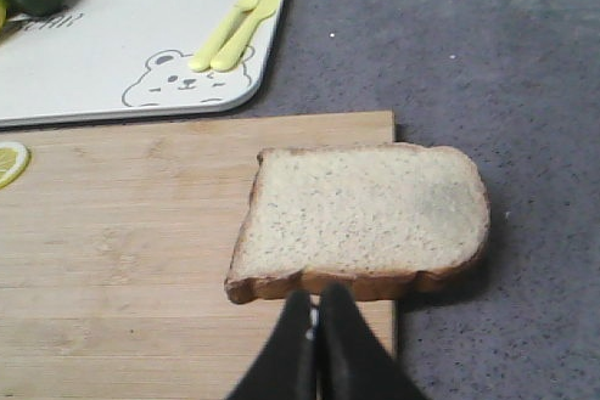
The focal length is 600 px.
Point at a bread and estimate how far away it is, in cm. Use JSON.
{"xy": [362, 218], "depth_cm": 33.3}
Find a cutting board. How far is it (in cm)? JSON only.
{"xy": [111, 258], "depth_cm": 36.3}
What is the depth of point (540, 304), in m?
0.313
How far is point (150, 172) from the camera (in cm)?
42.0
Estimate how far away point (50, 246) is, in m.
0.379
